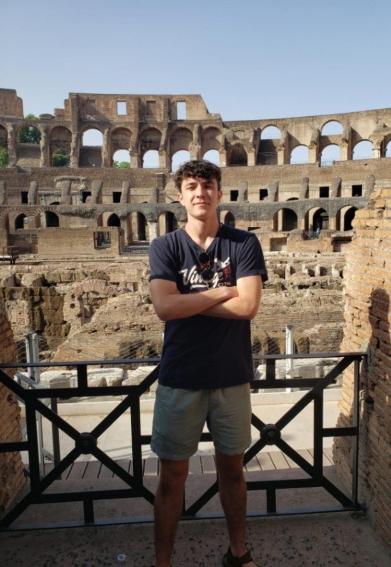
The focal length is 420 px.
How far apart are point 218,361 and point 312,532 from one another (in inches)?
53.1

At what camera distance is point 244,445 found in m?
2.21

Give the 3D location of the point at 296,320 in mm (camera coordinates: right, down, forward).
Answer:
(2202, 799, 9219)

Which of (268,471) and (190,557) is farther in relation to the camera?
(268,471)

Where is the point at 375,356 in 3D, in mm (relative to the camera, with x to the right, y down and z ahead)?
(1118, 457, 2627)

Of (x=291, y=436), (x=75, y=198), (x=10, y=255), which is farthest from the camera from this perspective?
(x=75, y=198)

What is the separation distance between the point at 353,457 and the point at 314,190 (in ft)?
116

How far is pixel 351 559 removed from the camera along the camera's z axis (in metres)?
2.34

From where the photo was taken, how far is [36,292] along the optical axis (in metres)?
13.9

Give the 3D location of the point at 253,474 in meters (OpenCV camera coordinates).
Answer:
(0.44, 1.43, 3.16)

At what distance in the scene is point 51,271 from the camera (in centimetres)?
1905

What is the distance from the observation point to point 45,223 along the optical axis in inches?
1342

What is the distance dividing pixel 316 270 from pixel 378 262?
17.1 metres

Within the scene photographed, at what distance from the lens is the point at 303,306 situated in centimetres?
981

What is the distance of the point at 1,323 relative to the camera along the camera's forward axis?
289cm

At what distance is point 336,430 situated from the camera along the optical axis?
107 inches

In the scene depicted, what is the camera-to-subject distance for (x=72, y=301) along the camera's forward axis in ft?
43.3

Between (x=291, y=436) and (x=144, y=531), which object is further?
(x=291, y=436)

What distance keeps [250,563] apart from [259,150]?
43972mm

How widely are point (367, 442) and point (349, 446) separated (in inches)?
10.2

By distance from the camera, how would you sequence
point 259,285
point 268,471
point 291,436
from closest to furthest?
1. point 259,285
2. point 268,471
3. point 291,436

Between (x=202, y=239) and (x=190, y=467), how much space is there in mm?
2273

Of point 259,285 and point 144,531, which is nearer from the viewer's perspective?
point 259,285
